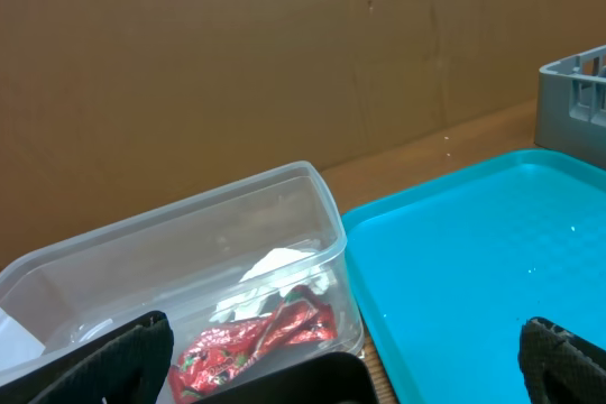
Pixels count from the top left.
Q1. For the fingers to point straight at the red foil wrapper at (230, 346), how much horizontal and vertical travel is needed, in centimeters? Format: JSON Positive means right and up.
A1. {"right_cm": -9.4, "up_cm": -16.0}

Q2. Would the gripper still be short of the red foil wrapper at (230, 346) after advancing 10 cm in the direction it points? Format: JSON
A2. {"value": true}

